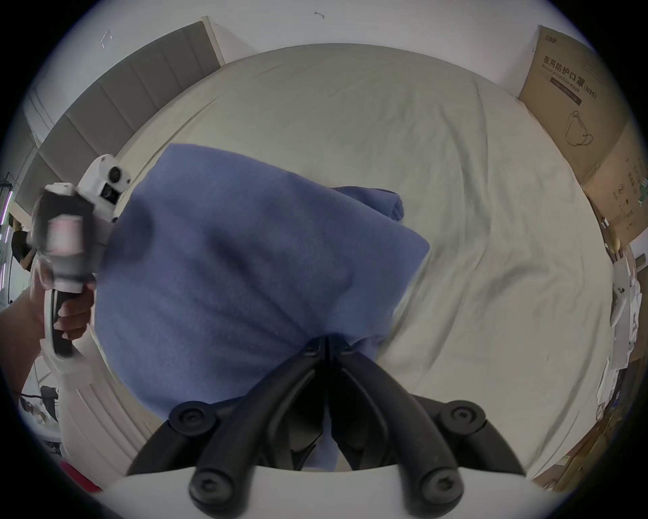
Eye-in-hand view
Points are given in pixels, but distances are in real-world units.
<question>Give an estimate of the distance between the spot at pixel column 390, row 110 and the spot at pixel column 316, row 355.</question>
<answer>26.6 cm</answer>
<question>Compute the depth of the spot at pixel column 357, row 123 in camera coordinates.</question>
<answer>Its depth is about 17.1 cm.</answer>
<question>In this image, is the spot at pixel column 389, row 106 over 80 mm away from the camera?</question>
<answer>yep</answer>
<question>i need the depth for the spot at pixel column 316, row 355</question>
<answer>The spot at pixel column 316, row 355 sits about 8.6 cm away.</answer>
